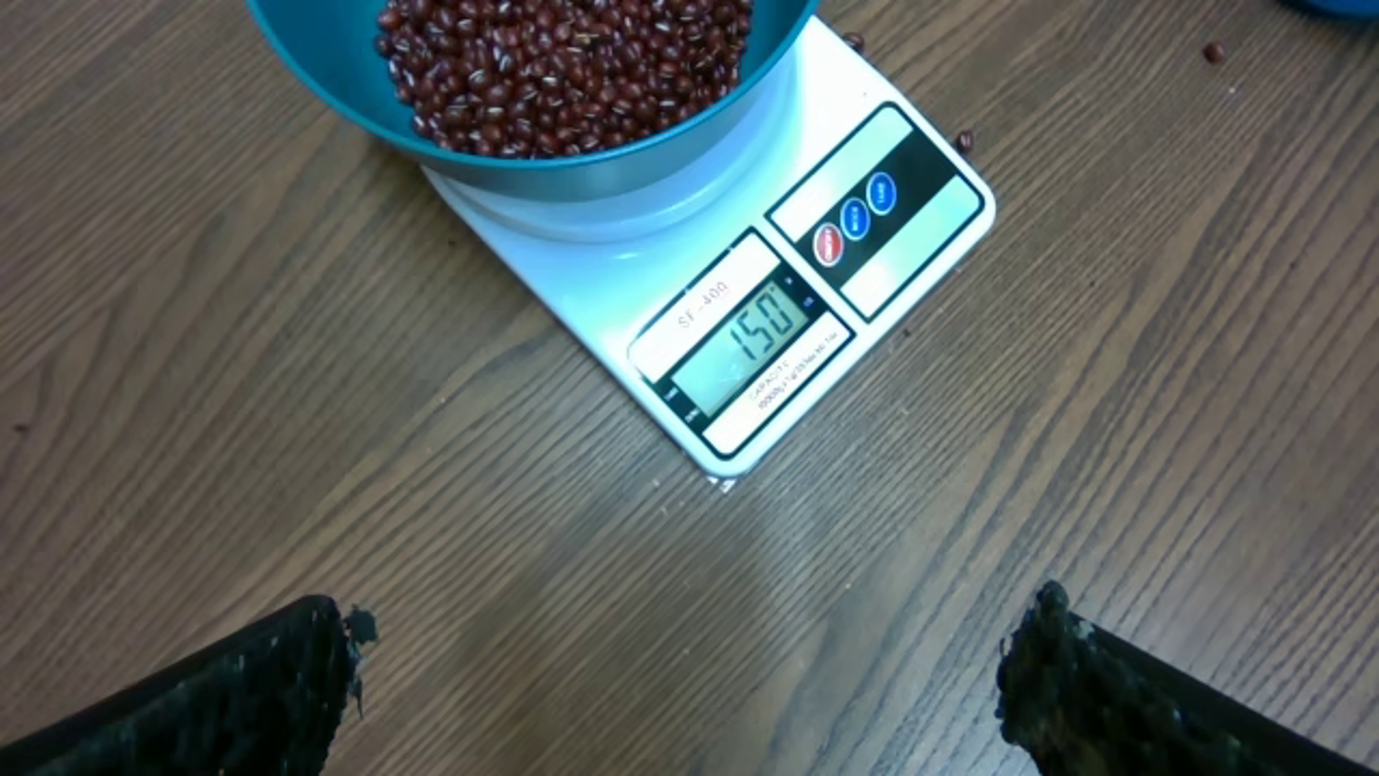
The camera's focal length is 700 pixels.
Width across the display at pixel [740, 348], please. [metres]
0.020
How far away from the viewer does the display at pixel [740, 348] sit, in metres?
0.253
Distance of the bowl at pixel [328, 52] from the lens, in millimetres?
202
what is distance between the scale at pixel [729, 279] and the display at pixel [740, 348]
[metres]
0.025
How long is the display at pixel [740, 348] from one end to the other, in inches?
2.0
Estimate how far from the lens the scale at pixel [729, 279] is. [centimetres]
25.5
